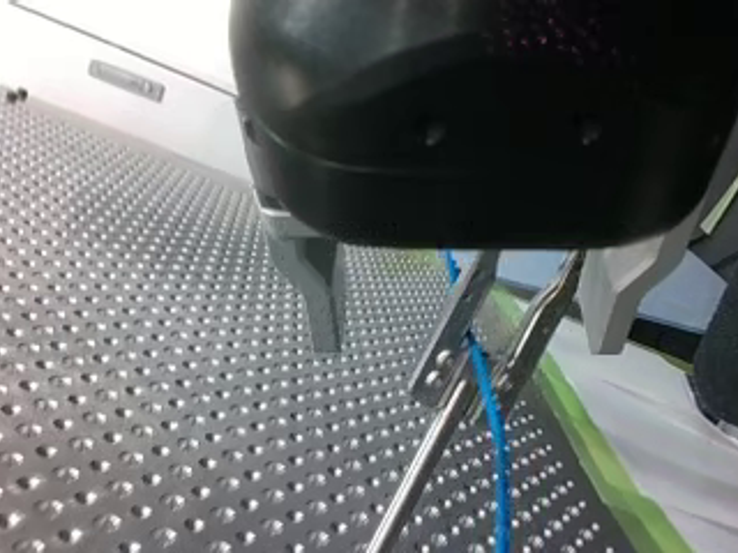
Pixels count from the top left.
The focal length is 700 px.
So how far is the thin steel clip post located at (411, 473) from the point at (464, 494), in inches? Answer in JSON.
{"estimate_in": 6.7}

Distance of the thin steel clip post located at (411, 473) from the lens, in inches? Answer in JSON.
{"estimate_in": 8.3}

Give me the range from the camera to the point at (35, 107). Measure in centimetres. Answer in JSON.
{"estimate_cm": 73.1}

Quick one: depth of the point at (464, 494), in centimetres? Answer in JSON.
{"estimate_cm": 36.7}

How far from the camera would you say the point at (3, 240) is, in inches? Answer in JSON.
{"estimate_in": 16.9}

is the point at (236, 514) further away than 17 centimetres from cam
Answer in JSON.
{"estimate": true}

